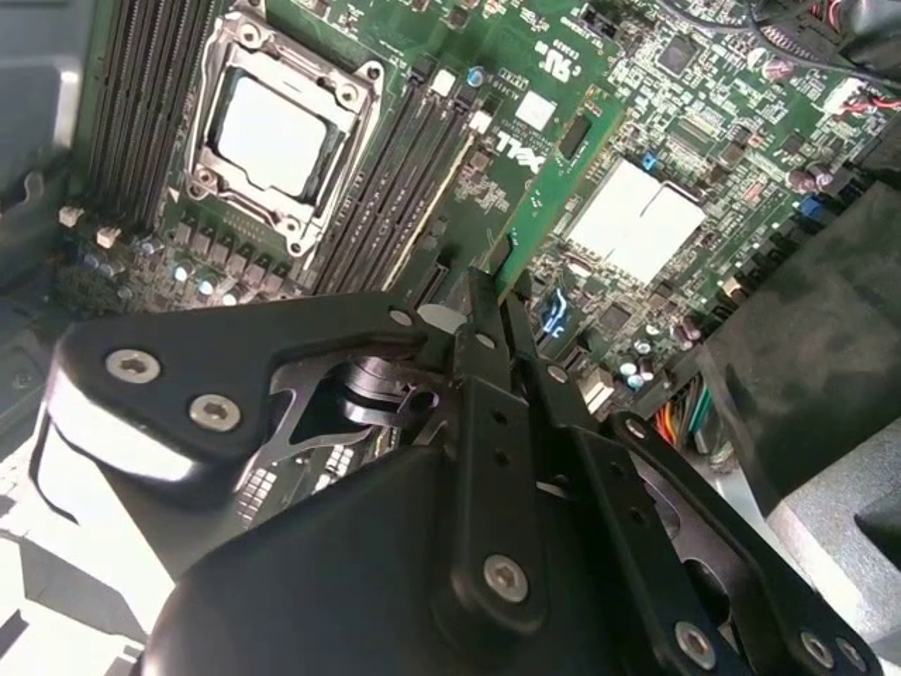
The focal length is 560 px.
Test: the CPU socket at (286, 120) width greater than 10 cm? No
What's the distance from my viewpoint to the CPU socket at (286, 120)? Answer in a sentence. The CPU socket at (286, 120) sits 24 cm from the camera.
